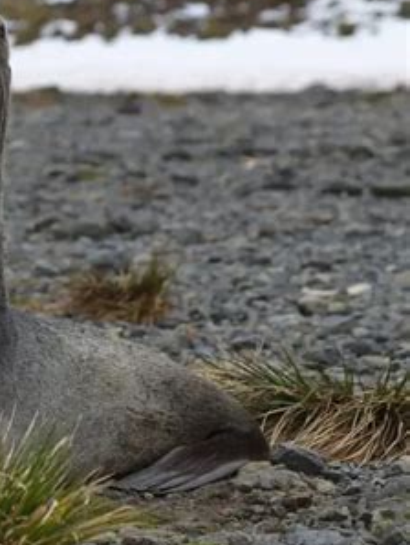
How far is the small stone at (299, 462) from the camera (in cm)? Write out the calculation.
Edge pixels: (272, 451), (326, 470)
True span ≈ 19.4 cm
Apparent span = √((326 - 272)² + (470 - 451)²) = 57 px
Focal length ≈ 3530 px
Distance = focal length × true span / apparent span = 3530 × 19.4 / 57 = 1201.4 cm
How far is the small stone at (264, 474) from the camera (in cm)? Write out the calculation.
Edge pixels: (231, 481), (304, 480)
True span ≈ 23.6 cm
Apparent span = √((304 - 231)² + (481 - 480)²) = 73 px
Distance = focal length × true span / apparent span = 3530 × 23.6 / 73 = 1141.2 cm
